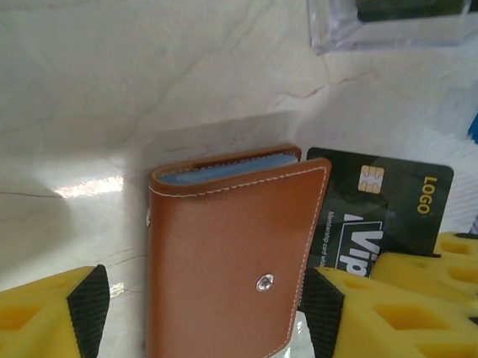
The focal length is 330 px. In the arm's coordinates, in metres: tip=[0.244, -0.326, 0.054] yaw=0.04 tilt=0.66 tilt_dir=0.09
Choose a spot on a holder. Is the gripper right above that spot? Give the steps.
Holder: at (233, 251)
Where the gripper would land: (167, 247)
Gap right in the picture ≈ 0.026 m
Gap up in the picture ≈ -0.012 m
Picture right, in the arm's axes = (cos(yaw), sin(yaw)) = (cos(0.04), sin(0.04)) = (0.999, 0.040)
Picture up, in the arm's axes = (-sin(yaw), cos(yaw)) = (-0.040, 0.999)
Move = gap right * picture right + gap up * picture up = 0.026 * (0.999, 0.040) + (-0.012) * (-0.040, 0.999) = (0.026, -0.011) m
Goal = tip + move = (0.244, -0.326) + (0.026, -0.011) = (0.270, -0.337) m
Length of the move = sqrt(0.026^2 + (-0.011)^2) = 0.028 m
Lined up (within 0.02 m)? 0.028 >= 0.02, so no
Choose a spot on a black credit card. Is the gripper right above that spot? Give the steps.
Black credit card: at (385, 209)
Where the gripper would land: (167, 247)
Gap right in the picture ≈ 0.087 m
Gap up in the picture ≈ -0.005 m, after correcting for the viewing angle (in raw pixels, the point is above the landing spot)
Picture right, in the arm's axes = (cos(yaw), sin(yaw)) = (cos(0.04), sin(0.04)) = (0.999, 0.040)
Picture up, in the arm's axes = (-sin(yaw), cos(yaw)) = (-0.040, 0.999)
Move = gap right * picture right + gap up * picture up = 0.087 * (0.999, 0.040) + (-0.005) * (-0.040, 0.999) = (0.087, -0.002) m
Goal = tip + move = (0.244, -0.326) + (0.087, -0.002) = (0.331, -0.328) m
Length of the move = sqrt(0.087^2 + (-0.002)^2) = 0.087 m
Lined up (within 0.02 m)? 0.087 >= 0.02, so no
